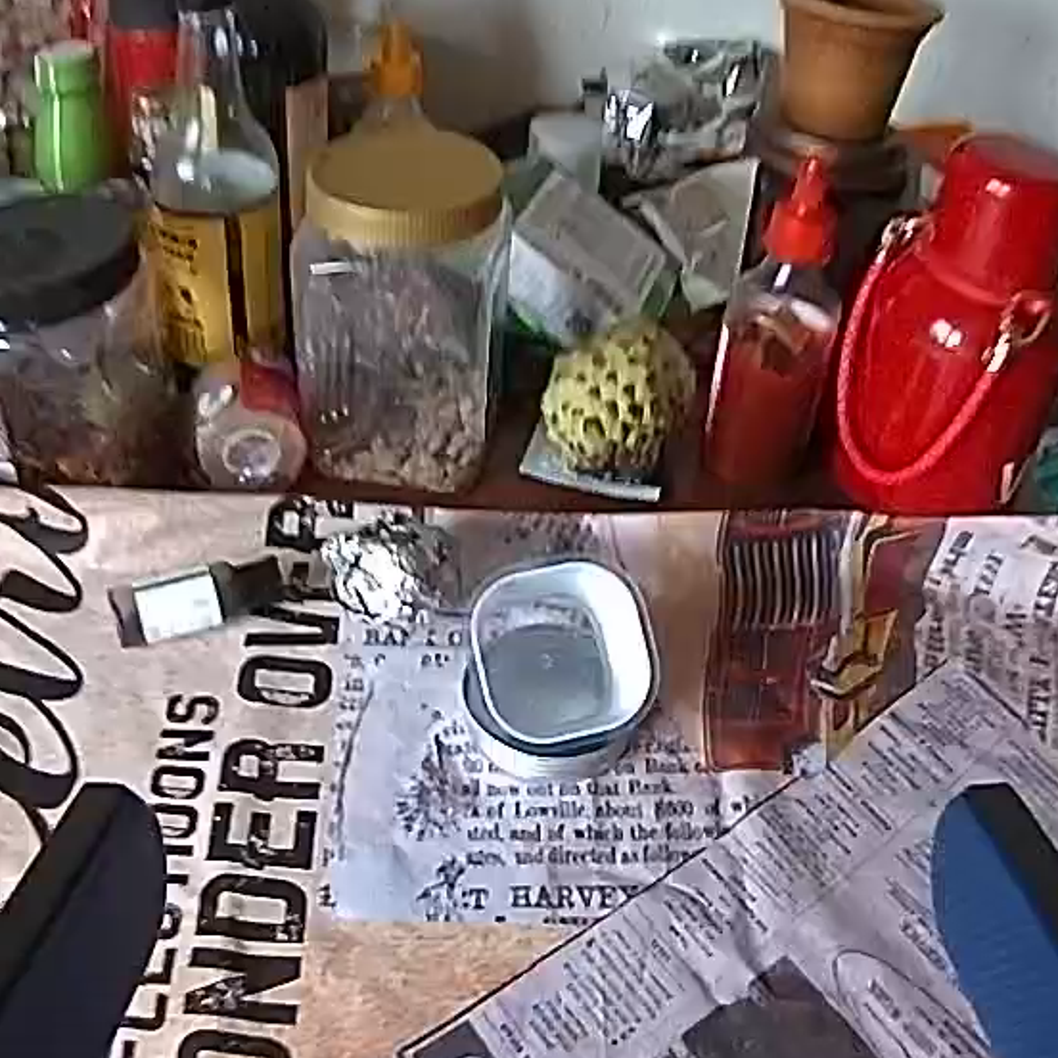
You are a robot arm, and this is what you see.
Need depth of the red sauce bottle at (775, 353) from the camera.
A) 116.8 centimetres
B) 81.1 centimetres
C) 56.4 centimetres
C)
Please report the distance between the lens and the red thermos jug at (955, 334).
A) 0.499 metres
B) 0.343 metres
A)
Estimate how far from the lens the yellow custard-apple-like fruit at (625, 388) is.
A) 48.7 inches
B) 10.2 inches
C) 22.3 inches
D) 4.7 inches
C)
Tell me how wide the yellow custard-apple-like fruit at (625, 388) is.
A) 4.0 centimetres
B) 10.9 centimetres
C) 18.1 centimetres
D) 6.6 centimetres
D)
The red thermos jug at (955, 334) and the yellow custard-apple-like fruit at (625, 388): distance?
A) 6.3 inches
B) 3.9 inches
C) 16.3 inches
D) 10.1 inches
A)
